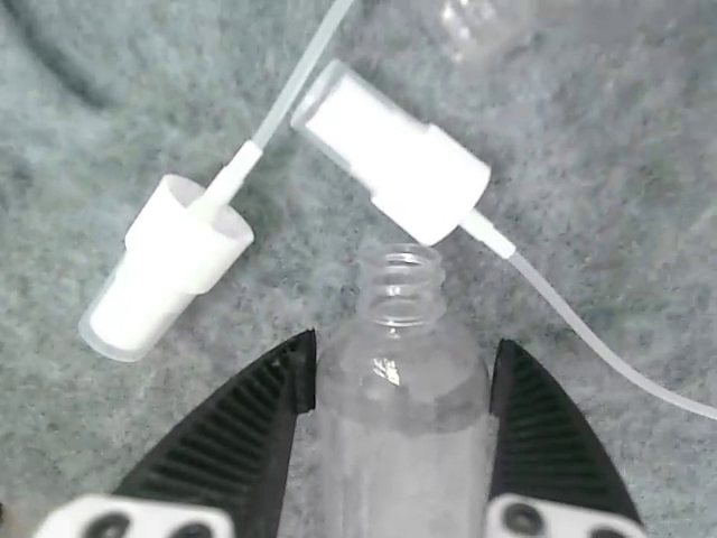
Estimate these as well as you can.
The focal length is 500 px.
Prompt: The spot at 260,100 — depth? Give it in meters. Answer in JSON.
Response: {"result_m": 0.120}

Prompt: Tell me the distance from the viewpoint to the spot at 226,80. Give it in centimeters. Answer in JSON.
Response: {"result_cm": 11.8}

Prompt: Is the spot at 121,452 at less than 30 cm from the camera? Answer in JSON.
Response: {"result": true}

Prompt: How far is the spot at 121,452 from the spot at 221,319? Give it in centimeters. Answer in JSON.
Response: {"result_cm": 5.3}

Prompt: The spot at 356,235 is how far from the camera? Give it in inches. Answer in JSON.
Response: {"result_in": 5.3}

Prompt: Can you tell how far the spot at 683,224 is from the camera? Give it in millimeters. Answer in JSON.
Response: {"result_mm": 139}

